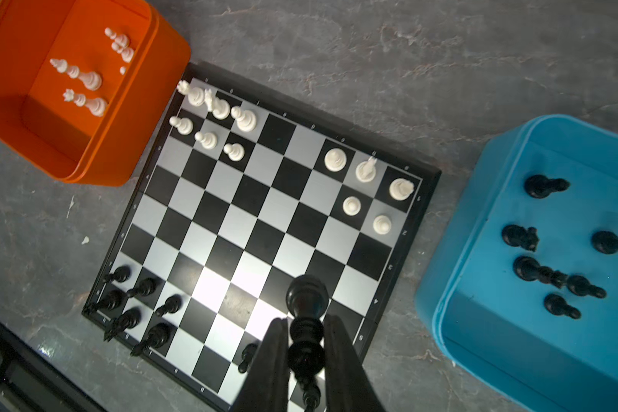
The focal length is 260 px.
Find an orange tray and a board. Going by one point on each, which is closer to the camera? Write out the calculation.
Orange tray: pixel (58, 5), depth ≈ 31.7 cm
Board: pixel (226, 227), depth ≈ 25.8 cm
Comparison: 25.8 < 31.7
Closer to the camera: board
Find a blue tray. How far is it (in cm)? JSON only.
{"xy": [602, 362], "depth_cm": 21.2}
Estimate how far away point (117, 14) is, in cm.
31.5
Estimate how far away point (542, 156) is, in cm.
23.0
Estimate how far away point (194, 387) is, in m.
0.251
